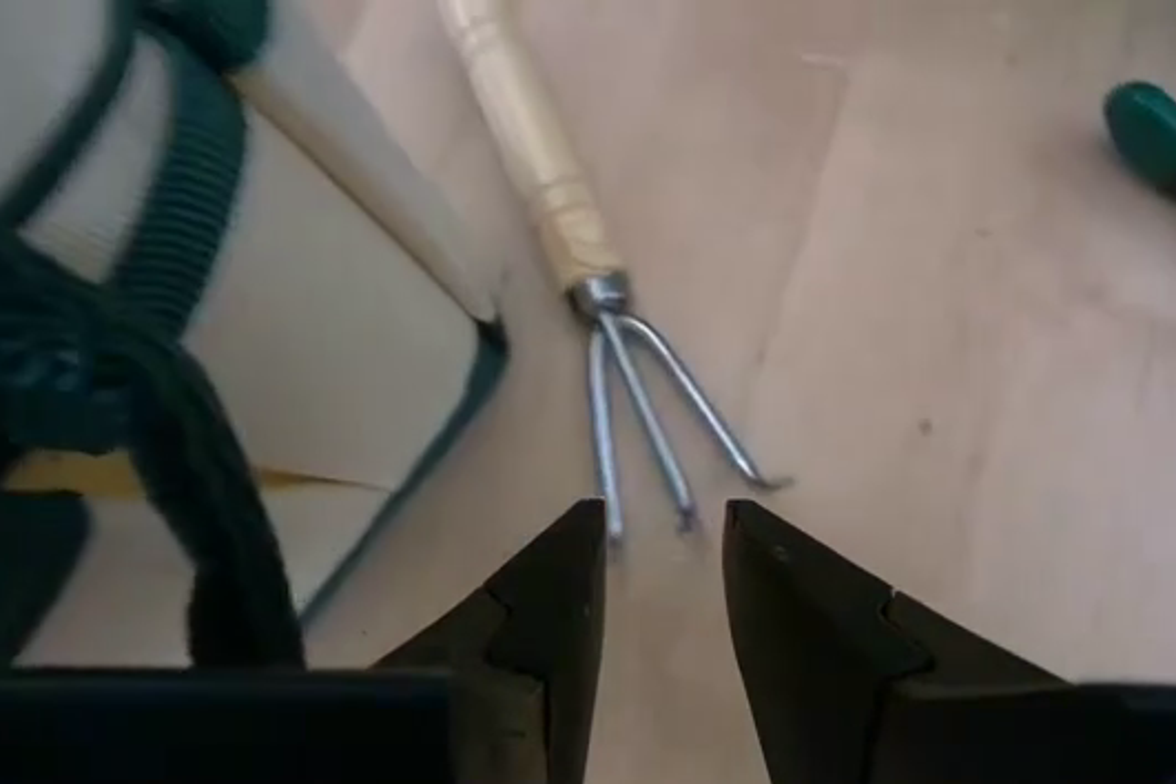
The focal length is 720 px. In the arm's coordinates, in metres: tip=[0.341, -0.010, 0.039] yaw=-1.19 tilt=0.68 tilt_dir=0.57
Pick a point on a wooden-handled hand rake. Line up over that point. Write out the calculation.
Wooden-handled hand rake: at (537, 153)
Spot straight below the gripper: (677, 563)
Gap right in the picture ≈ -0.031 m
Gap up in the picture ≈ 0.103 m
Picture right, in the arm's axes = (cos(yaw), sin(yaw)) = (cos(-1.19), sin(-1.19)) = (0.372, -0.928)
Picture up, in the arm's axes = (-sin(yaw), cos(yaw)) = (0.928, 0.372)
Move = gap right × picture right + gap up × picture up = -0.031 × (0.372, -0.928) + 0.103 × (0.928, 0.372) = (0.084, 0.067) m
Goal = tip + move = (0.341, -0.010) + (0.084, 0.067) = (0.425, 0.057) m
Length of the move = √(0.084² + 0.067²) = 0.107 m
Already lined up (within 0.02 m)? 0.107 ≥ 0.02, so no
